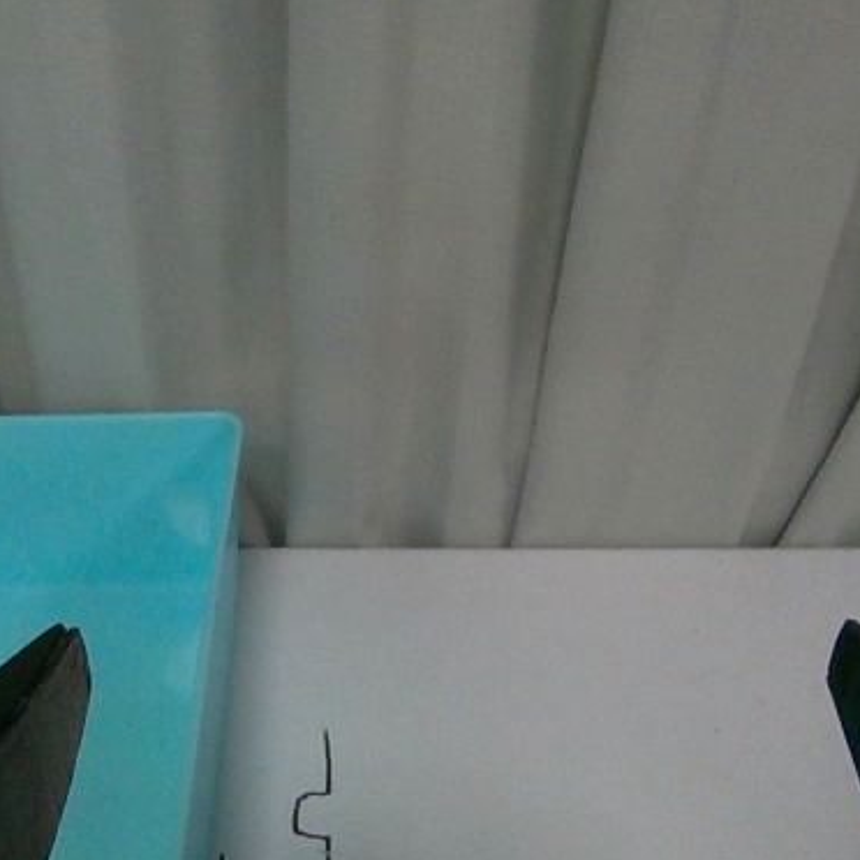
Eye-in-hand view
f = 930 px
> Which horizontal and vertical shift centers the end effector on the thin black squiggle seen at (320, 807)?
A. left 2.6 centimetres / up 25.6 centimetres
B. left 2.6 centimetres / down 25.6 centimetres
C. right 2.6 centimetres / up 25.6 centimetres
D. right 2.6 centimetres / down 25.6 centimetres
B
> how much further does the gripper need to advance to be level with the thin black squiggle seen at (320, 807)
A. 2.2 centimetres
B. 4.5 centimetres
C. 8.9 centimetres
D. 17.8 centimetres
D
